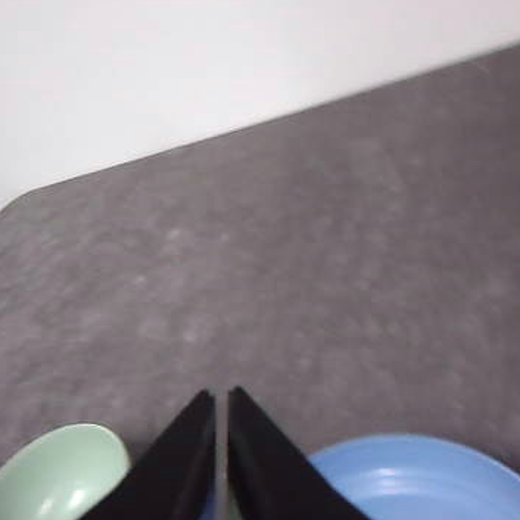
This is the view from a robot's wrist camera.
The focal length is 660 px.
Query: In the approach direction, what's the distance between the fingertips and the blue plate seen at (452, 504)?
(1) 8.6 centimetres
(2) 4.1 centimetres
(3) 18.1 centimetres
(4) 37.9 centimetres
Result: 3
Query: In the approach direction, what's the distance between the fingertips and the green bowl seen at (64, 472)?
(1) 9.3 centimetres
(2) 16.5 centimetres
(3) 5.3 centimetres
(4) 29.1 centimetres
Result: 4
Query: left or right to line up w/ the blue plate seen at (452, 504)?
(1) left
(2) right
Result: 2
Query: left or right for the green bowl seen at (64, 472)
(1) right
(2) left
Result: 2
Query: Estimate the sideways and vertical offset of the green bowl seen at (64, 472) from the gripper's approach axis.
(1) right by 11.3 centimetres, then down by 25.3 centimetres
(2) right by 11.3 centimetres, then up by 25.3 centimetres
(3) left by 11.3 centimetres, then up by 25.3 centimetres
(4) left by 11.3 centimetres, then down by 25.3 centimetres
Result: 4
